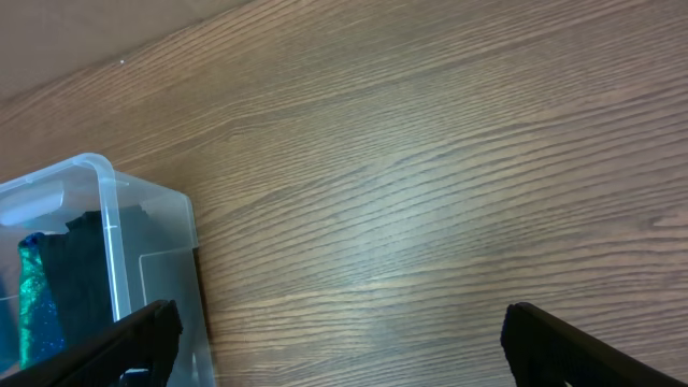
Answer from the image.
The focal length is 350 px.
How distant is the container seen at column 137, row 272 from the gripper fingertips?

Around 11.3 in, I'd say.

